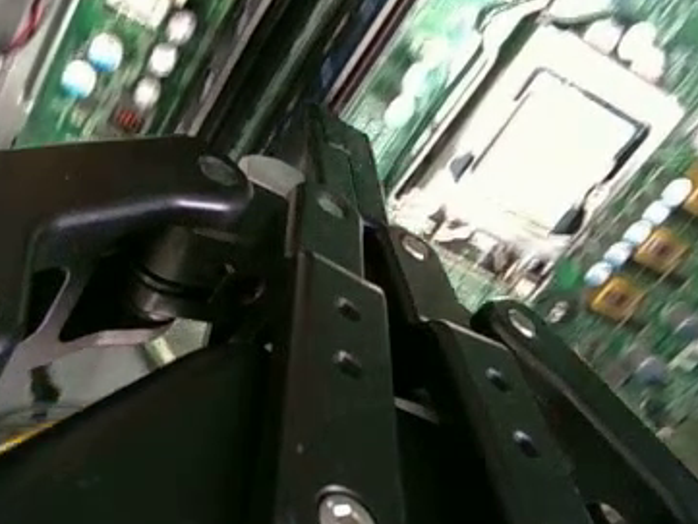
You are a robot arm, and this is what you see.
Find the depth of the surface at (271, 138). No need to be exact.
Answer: 0.19 metres
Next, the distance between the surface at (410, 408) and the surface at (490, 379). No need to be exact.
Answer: 0.01 metres
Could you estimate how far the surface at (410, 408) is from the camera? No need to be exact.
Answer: 0.10 metres
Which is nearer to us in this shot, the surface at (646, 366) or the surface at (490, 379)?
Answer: The surface at (490, 379)
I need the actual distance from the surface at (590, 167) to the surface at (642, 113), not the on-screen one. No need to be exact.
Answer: 0.02 metres
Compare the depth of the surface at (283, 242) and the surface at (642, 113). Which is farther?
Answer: The surface at (642, 113)
